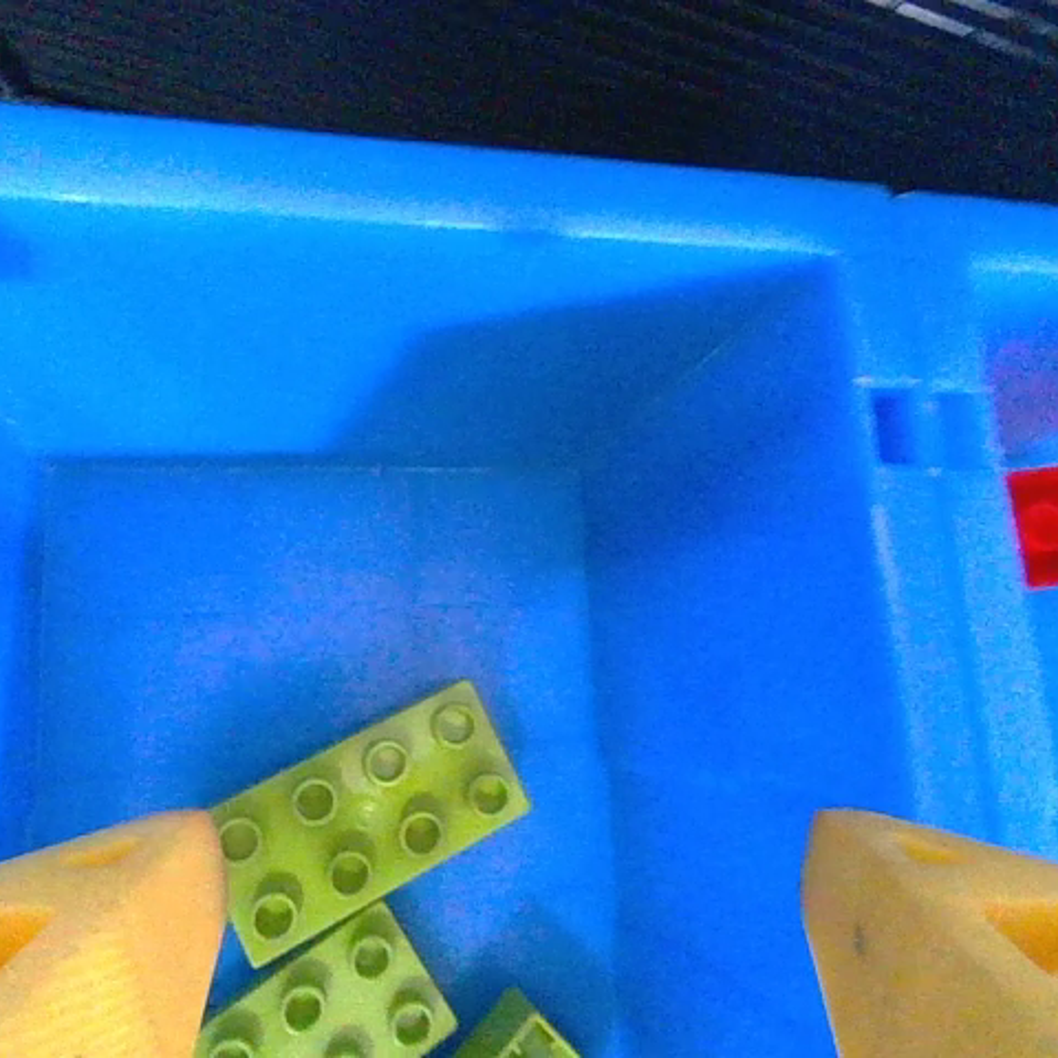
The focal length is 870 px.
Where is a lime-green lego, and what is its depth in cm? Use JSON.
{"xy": [333, 832], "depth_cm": 17.6}
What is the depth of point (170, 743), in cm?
18.7
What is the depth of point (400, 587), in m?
0.204
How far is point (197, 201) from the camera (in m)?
0.105
